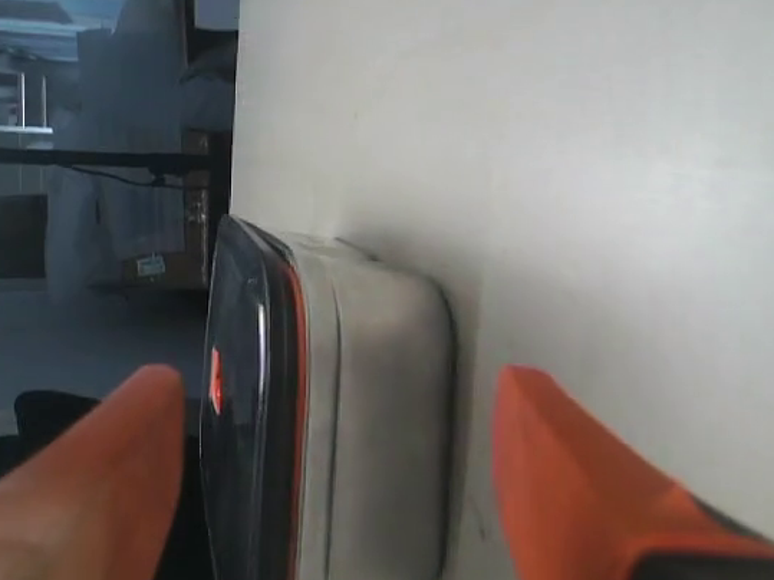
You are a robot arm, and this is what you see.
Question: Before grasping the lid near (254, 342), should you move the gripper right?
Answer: nope

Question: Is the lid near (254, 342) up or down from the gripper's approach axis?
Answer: down

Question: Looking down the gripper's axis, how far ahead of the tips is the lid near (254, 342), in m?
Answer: 0.11 metres

